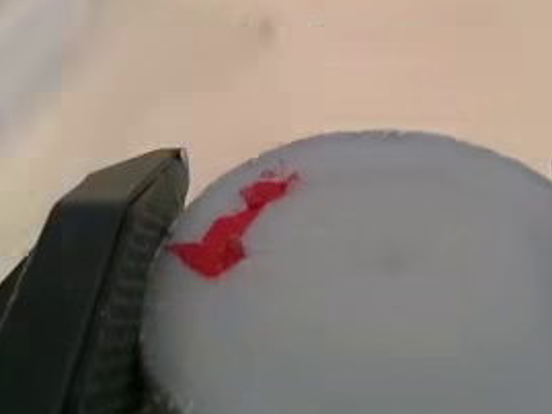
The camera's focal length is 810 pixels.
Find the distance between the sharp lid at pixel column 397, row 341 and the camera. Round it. Roughly 7 centimeters.
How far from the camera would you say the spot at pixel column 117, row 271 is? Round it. 7 centimeters.
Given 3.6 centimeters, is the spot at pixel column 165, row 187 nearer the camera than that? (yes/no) no
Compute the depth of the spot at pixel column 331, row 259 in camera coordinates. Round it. Roughly 8 centimeters.
